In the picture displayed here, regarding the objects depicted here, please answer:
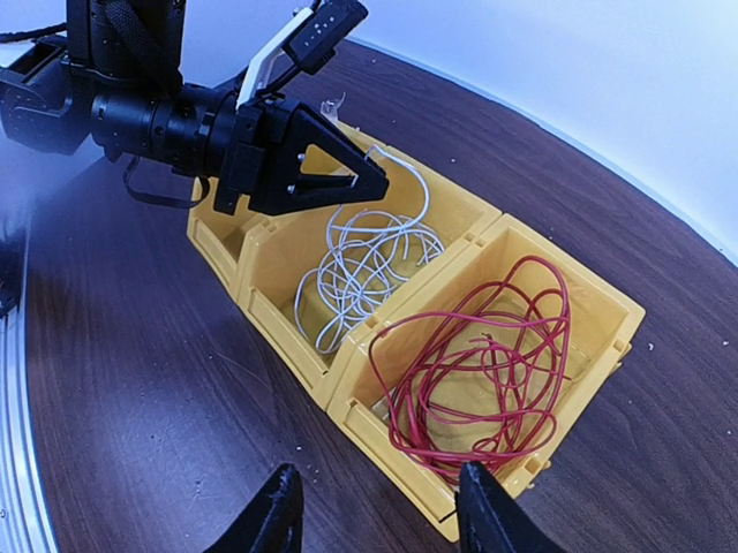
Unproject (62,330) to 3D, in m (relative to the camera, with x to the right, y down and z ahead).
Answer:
(-0.373, 0.067, 0.362)

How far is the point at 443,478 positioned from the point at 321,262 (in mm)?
203

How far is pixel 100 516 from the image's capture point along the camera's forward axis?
23.8cm

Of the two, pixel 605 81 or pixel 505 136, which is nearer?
pixel 605 81

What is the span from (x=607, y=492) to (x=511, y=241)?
0.639 ft

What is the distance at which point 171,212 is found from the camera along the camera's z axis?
17.44 inches

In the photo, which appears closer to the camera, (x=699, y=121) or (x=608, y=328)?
(x=608, y=328)

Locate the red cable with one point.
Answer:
(486, 369)

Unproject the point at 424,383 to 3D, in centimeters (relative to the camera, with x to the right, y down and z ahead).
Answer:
(3.6, 7.8, 27.2)

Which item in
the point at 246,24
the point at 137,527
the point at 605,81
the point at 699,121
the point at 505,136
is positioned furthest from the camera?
the point at 246,24

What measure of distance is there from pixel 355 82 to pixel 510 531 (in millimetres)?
613

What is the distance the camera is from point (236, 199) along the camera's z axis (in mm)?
212

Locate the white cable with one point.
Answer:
(369, 265)

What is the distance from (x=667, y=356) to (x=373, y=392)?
244mm

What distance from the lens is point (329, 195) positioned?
24.3cm

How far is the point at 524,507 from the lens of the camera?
0.717ft

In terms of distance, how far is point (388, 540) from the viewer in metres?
0.220

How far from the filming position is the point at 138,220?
44.7 cm

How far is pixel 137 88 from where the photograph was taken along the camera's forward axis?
0.182 metres
